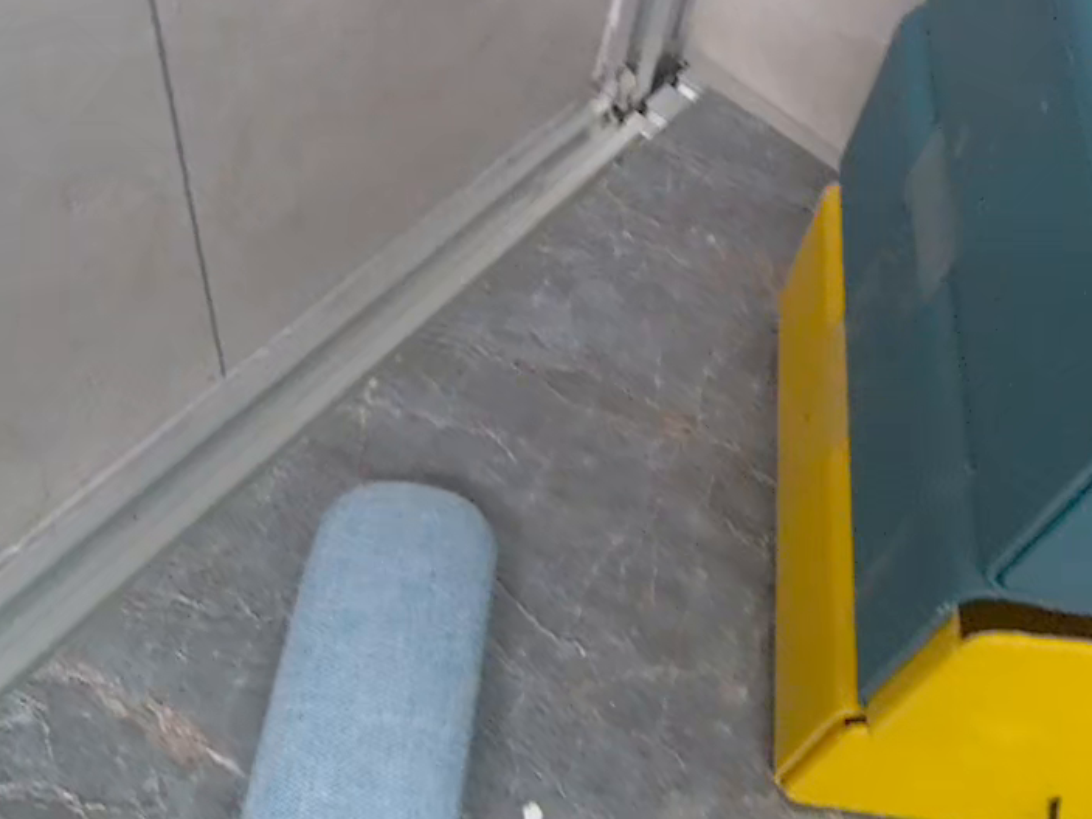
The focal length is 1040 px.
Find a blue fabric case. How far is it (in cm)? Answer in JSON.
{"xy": [354, 760], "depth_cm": 29.9}
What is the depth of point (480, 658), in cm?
32.9
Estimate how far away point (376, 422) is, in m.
0.401
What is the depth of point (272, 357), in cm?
45.3
